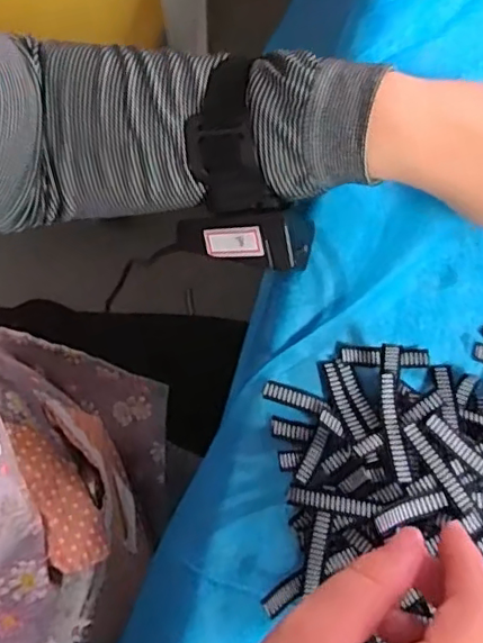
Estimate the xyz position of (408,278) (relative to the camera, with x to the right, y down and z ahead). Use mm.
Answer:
(89, -26, 348)

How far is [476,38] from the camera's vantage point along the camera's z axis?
36.8 centimetres

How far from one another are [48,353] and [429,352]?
11.13 inches

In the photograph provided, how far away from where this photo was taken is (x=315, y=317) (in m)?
0.345

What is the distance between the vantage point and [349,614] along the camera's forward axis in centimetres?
23.3

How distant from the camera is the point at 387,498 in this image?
0.318 metres

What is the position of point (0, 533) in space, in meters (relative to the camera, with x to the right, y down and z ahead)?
(-0.107, 0.091, 0.299)

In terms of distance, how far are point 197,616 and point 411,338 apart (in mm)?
170

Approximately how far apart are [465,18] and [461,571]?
30.1 cm

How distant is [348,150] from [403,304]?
0.100 metres

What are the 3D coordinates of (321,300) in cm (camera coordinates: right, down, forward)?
(4.2, -1.4, 34.5)

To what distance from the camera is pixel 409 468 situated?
31.8 centimetres

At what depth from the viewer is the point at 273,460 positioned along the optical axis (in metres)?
0.333

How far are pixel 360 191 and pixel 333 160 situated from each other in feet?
0.217

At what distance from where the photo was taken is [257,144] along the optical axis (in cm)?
29.8

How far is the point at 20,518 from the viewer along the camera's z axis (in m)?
0.308

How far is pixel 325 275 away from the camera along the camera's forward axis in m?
0.346

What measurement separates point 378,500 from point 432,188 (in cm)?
15.0
